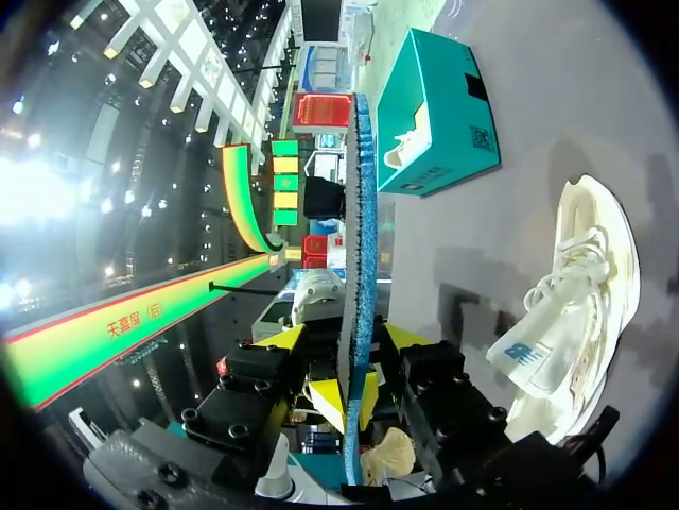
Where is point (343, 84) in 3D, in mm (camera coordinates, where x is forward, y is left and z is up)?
(6026, 36, 5212)

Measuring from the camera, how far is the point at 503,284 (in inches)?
11.52

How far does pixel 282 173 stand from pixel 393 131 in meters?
7.392

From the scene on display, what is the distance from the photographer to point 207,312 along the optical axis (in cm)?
653.0

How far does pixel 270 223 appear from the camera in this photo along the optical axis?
7.913 metres

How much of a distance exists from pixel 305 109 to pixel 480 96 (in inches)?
302.39

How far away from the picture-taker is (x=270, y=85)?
6921mm

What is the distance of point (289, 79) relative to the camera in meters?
6.873

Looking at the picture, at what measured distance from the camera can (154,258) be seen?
4.188 meters

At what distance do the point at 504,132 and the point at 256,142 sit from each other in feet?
28.036

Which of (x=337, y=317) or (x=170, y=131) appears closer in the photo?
(x=337, y=317)

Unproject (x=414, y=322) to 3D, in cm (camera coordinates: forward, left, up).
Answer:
(65.9, -22.1, -24.7)

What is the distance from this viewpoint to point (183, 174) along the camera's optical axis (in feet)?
16.077

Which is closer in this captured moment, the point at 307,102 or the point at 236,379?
the point at 236,379

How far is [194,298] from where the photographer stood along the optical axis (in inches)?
226.68

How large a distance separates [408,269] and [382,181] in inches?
12.26

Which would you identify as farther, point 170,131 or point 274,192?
point 274,192
